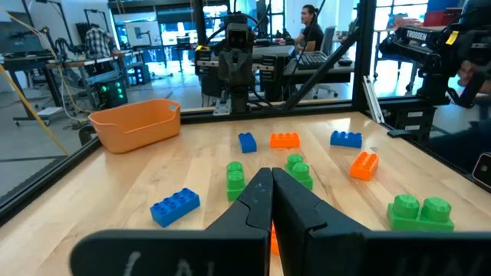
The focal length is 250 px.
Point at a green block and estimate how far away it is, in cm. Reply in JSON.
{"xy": [410, 218], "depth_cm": 29.8}
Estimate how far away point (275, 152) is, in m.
0.528
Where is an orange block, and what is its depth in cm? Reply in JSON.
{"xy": [364, 167], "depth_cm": 40.9}
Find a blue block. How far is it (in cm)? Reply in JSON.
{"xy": [171, 209], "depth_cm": 34.3}
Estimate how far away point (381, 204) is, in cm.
34.9
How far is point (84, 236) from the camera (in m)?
0.330
